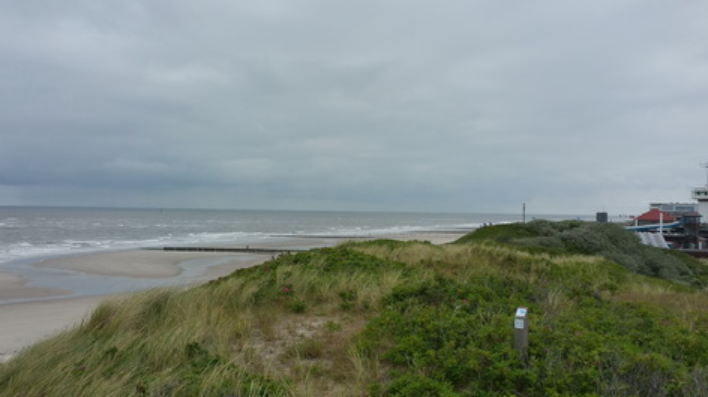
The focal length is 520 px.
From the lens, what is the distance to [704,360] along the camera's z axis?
6.31 metres

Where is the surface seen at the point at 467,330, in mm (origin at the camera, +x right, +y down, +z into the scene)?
(1495, 1760, 6904)

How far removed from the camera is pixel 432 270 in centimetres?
1353

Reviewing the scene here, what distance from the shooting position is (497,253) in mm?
18361

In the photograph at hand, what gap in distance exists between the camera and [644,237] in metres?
45.4

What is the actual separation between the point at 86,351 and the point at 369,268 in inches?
277

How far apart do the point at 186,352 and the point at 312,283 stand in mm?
4441

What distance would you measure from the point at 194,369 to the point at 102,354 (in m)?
1.67

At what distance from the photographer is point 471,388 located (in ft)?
17.9

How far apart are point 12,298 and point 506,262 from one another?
1883 cm

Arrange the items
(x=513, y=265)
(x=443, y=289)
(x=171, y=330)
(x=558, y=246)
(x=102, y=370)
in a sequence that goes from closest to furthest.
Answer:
(x=102, y=370), (x=171, y=330), (x=443, y=289), (x=513, y=265), (x=558, y=246)

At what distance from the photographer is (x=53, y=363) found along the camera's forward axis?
6.73 m

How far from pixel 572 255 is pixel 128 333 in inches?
838

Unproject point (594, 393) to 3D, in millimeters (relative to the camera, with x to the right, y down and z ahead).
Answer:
(2326, 1895, 5062)

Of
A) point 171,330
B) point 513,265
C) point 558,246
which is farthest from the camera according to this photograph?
point 558,246

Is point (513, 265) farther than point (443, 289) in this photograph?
Yes

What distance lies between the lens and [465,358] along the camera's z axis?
6.02 metres

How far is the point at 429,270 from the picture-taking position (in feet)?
43.9

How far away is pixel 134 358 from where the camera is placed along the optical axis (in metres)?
6.25

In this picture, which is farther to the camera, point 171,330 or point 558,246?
point 558,246

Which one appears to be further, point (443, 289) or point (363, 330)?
point (443, 289)

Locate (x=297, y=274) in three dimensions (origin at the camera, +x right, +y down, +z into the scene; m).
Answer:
(-1.28, 1.75, 11.71)

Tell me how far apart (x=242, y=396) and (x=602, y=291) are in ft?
32.9
